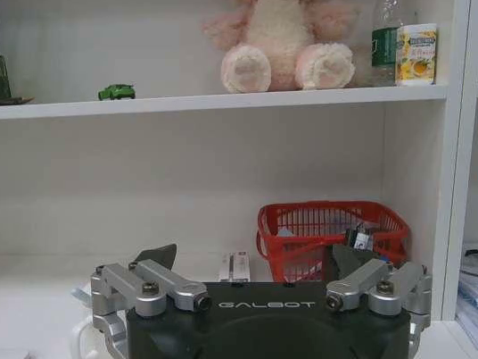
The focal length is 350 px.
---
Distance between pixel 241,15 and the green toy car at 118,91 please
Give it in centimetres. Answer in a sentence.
Pixel 241,15 and the green toy car at 118,91 are 23.2 cm apart.
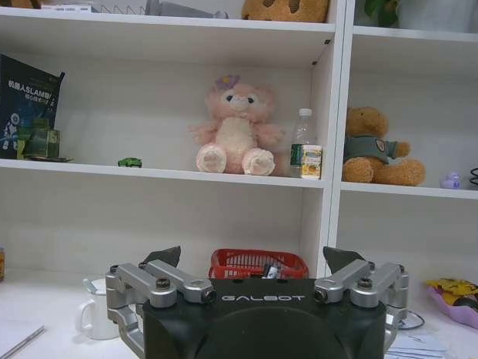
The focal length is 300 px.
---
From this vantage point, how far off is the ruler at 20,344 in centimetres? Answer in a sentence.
The ruler at 20,344 is at a depth of 55.4 cm.
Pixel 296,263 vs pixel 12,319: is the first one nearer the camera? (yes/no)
No
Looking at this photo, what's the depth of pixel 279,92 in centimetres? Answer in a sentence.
Pixel 279,92 lies at roughly 90.8 cm from the camera.
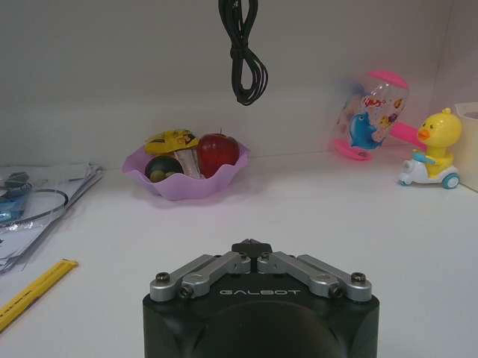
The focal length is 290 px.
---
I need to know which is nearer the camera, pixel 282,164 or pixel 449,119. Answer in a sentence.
Pixel 282,164 and pixel 449,119 differ in depth, and the closer of them is pixel 449,119.
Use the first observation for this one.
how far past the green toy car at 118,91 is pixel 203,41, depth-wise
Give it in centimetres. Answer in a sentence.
Behind the green toy car at 118,91, at a greater camera distance, sits pixel 203,41, by 13.4 cm.
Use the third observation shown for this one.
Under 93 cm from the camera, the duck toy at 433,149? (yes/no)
Yes
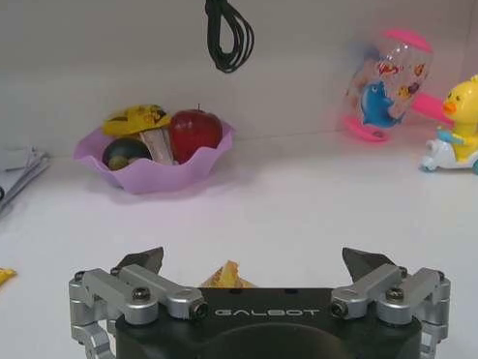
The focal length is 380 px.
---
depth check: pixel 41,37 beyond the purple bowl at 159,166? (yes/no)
Yes
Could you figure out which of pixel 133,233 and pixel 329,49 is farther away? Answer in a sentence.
Comparing how far pixel 133,233 and pixel 329,49 are from the camera, the farther is pixel 329,49.
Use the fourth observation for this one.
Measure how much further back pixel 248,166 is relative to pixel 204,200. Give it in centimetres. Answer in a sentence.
Pixel 248,166 sits deeper in the scene than pixel 204,200, by 8.6 cm.
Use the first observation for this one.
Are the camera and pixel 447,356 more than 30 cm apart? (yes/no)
Yes
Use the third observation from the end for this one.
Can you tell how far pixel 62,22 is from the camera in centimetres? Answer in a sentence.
Relative to the camera, pixel 62,22 sits at a depth of 69.7 cm.
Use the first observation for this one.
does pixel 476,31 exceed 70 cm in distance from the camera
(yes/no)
No
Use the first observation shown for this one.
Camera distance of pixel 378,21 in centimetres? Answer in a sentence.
Relative to the camera, pixel 378,21 sits at a depth of 53.6 cm.
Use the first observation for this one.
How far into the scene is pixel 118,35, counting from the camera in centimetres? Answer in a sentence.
The distance between the lens and pixel 118,35 is 69.0 cm.
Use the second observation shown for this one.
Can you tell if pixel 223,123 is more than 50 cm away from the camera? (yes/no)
Yes
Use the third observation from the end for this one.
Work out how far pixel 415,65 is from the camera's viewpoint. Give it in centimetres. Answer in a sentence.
The distance from the camera to pixel 415,65 is 81.4 cm.
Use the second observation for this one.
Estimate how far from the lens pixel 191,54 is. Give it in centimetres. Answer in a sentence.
The camera sees pixel 191,54 at a depth of 84.1 cm.
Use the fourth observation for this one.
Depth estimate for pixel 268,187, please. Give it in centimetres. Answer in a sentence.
From the look of it, pixel 268,187 is 49.1 cm from the camera.
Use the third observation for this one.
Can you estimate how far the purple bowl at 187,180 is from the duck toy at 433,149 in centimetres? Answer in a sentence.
The vector from the duck toy at 433,149 to the purple bowl at 187,180 has a length of 38.3 cm.
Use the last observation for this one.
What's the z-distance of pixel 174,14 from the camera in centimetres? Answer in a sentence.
The z-distance from the camera to pixel 174,14 is 56.0 cm.
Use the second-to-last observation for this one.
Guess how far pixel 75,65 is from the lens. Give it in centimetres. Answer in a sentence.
The camera is separated from pixel 75,65 by 53.4 cm.
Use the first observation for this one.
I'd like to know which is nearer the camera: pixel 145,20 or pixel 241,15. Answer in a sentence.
In the comparison between pixel 145,20 and pixel 241,15, the closer to the camera is pixel 241,15.
